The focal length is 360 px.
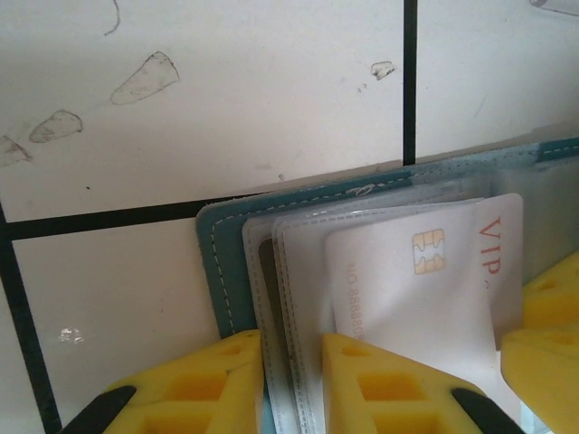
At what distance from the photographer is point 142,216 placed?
0.273 feet

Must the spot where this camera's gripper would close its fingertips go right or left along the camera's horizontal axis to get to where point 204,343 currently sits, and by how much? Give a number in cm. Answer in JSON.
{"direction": "left", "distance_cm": 2.3}

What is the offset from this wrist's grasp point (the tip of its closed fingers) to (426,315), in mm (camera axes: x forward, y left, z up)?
(2, -36, 8)

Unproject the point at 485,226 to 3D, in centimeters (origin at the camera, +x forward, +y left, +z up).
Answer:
(9.4, -5.2, -0.2)

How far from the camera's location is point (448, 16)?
0.093m

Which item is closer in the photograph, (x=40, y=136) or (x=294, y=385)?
(x=40, y=136)

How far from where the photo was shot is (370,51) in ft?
0.292

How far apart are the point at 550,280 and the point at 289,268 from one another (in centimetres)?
8.1

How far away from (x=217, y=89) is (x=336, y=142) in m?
0.032

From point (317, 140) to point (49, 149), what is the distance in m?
0.060

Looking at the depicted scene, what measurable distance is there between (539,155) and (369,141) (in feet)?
0.178

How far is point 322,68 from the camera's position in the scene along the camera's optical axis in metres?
0.087

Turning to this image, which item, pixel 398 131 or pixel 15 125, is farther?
pixel 398 131

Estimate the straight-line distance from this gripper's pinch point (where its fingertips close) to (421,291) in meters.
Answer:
0.037

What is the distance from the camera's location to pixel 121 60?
0.075 meters

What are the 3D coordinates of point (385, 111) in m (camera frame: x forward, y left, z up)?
(0.094, -0.026, 0.028)

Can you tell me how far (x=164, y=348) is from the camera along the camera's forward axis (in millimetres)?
92

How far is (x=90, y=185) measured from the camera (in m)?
0.079

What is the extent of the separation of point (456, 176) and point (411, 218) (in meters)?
0.021

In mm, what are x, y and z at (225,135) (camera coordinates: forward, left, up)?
(84, 15, 20)

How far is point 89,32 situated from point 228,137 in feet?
0.114

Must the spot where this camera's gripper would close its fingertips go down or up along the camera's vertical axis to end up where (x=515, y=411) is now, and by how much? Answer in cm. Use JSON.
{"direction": "down", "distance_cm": 2.5}

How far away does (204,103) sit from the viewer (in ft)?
0.267

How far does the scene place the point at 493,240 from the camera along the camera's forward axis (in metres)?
0.095
